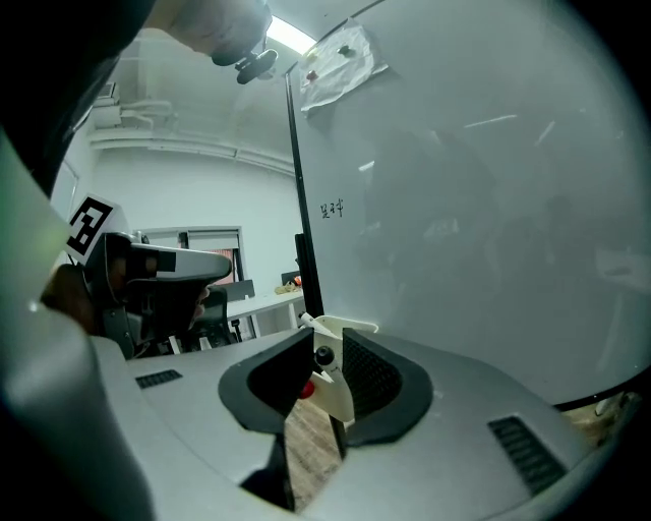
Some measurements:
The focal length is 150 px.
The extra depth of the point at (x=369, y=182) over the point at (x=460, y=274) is 61 millimeters.
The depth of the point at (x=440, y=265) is 153 millimeters.
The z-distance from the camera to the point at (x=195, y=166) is 1585 millimeters.
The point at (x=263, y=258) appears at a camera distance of 2202 millimeters.
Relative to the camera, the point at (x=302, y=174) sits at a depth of 289 millimeters.
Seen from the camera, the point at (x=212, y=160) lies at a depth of 1732 millimeters.
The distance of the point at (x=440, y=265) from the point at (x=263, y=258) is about 2304 millimeters.
